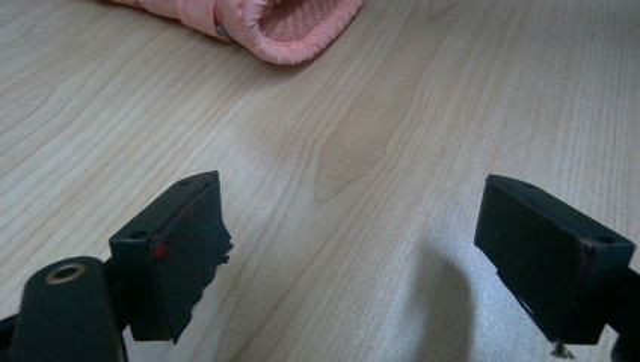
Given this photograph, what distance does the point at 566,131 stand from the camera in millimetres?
138

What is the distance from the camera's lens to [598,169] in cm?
12.8

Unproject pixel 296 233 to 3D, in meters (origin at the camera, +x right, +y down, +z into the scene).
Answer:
(-0.008, 0.018, 0.112)

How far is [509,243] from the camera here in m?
0.082

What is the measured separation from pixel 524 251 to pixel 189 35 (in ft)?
0.571

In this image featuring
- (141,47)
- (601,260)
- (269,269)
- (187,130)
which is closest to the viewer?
(601,260)

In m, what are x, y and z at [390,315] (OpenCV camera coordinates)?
(0.021, 0.041, 0.098)

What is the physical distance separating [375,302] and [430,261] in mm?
23

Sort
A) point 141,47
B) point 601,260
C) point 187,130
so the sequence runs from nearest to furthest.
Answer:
point 601,260 < point 187,130 < point 141,47

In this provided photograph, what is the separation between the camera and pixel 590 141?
135 mm

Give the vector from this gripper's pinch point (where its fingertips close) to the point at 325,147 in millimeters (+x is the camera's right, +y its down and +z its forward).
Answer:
(-7, -21, 18)

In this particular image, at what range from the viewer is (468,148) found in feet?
0.434

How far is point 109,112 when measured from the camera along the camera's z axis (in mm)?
140

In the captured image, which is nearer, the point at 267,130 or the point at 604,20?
the point at 267,130

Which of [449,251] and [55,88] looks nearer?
[449,251]

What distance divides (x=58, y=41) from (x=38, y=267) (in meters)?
0.123

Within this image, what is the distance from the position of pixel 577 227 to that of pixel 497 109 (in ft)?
0.306

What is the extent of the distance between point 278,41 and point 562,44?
0.481ft

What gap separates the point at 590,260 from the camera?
0.060 m

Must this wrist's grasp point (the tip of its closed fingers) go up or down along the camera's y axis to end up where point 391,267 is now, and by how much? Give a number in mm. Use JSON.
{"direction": "down", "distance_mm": 21}

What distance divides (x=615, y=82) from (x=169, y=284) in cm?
20.4

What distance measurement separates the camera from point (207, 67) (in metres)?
0.156

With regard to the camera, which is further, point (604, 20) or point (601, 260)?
point (604, 20)

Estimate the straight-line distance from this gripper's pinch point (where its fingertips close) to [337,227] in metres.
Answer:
0.009

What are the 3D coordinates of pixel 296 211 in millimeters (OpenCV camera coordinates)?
(-8, 11, 116)

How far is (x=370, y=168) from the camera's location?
0.127 meters

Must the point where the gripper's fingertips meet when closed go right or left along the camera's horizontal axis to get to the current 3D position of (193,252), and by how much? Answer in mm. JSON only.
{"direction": "left", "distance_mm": 38}
